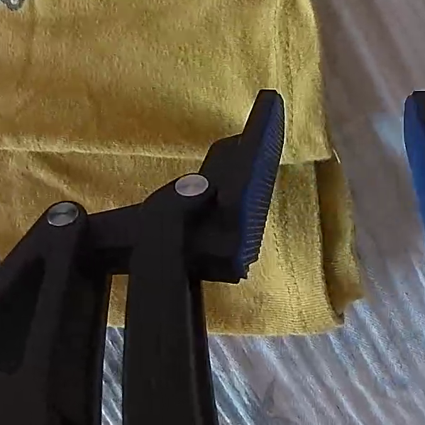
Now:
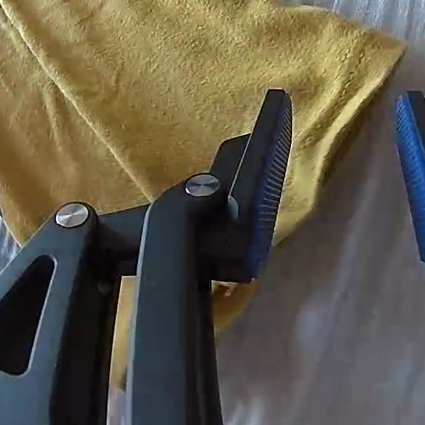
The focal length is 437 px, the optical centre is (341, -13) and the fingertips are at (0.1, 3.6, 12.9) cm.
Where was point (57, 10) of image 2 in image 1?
out of view
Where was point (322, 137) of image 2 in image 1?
out of view
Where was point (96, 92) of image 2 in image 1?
[84, 122]
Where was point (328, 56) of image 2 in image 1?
out of view
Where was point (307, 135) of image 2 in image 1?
[283, 5]
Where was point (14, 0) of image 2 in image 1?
out of view
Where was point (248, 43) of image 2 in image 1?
out of view
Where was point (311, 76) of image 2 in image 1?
out of view
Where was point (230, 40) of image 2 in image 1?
out of view
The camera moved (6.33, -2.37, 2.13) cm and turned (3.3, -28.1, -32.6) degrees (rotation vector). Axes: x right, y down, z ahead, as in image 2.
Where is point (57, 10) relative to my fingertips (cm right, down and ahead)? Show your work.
In image 1: out of view, so can't triangulate
Depth ≈ 18.9 cm
Right of the camera ≈ -14.5 cm
Down from the camera ≈ 1.2 cm
Offset = (right, down, depth) − fingertips = (-14.5, 1.2, 18.9) − (0.1, 3.6, 12.9) = (-14.6, -2.4, 6.0) cm
Between the fingers? no
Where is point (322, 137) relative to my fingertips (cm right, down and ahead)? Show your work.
In image 1: out of view, so can't triangulate
Depth ≈ 13.7 cm
Right of the camera ≈ -0.6 cm
Down from the camera ≈ 4.9 cm
Offset = (right, down, depth) − fingertips = (-0.6, 4.9, 13.7) − (0.1, 3.6, 12.9) = (-0.7, 1.3, 0.8) cm
Between the fingers? maybe
